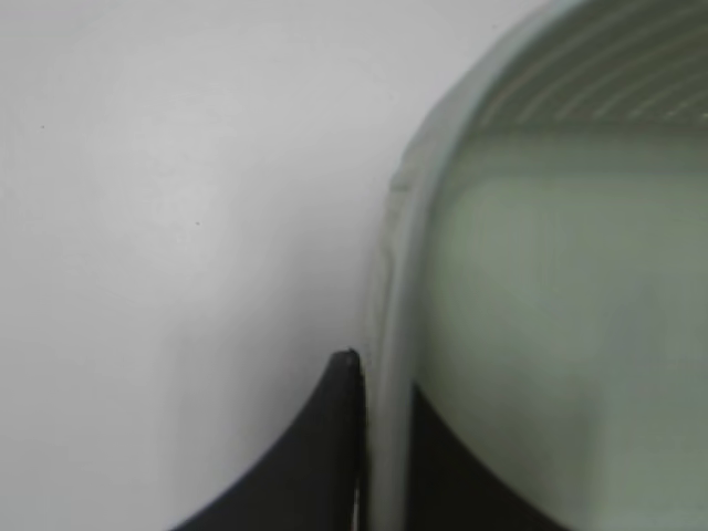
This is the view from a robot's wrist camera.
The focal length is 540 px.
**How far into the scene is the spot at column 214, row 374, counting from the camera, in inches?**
It's about 9.2 in away.

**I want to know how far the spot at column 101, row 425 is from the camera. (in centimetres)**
I'd estimate 22.7 cm.

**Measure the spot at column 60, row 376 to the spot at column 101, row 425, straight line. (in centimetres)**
About 2.6 cm apart.

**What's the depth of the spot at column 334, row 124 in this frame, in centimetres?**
23.5 cm.

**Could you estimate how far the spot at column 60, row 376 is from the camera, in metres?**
Somewhere near 0.222 m.

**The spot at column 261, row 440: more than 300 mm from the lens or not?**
no

